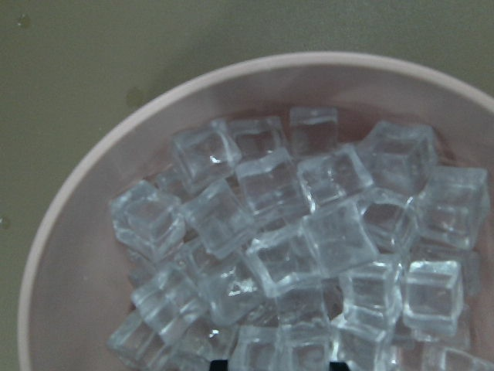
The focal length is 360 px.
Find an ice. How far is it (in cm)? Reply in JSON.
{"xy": [332, 177], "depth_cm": 14.6}
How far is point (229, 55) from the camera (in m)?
0.196
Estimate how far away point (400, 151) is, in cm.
14.3
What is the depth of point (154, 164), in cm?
14.4
